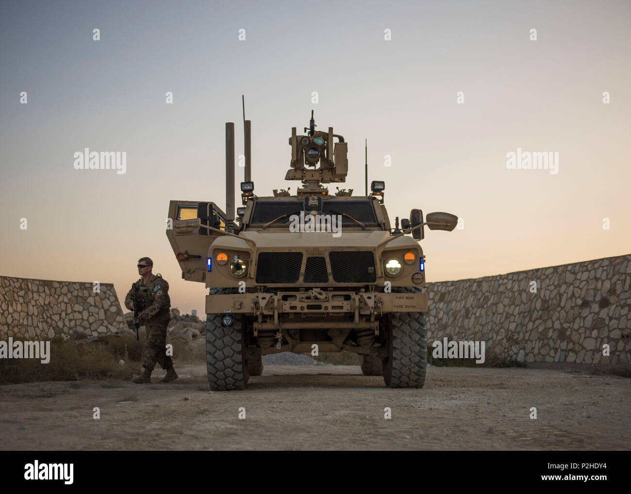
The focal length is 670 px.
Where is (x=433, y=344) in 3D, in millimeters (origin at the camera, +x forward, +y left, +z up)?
(19875, -3486, -2885)

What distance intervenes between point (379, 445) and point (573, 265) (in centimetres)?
1208

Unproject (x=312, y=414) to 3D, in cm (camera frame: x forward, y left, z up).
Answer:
(555, 2, -138)

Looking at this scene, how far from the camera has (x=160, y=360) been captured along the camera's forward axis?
10.2 meters

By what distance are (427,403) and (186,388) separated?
3.64 metres

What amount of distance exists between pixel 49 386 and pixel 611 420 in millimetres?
6871

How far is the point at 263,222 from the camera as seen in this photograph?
9.30 meters

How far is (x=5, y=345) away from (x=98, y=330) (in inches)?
261

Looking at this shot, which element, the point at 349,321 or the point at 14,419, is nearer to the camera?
the point at 14,419

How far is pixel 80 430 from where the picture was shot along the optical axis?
467 cm

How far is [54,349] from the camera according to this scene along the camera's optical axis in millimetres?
13117

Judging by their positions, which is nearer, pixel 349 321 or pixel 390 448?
pixel 390 448

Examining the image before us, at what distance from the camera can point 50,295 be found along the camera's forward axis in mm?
20125

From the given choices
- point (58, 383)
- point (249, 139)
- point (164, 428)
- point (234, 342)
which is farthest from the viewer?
point (249, 139)

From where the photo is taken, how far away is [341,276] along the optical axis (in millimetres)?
7848

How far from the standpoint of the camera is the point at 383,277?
7.81 m

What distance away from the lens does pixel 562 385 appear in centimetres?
909

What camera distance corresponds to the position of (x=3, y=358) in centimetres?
1090

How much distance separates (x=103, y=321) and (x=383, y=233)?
609 inches

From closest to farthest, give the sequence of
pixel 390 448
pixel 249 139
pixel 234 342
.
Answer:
pixel 390 448, pixel 234 342, pixel 249 139

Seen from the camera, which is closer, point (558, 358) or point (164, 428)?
point (164, 428)

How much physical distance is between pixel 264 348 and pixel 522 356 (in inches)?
363

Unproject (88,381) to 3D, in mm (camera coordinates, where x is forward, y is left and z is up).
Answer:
(9984, 3362, -1989)
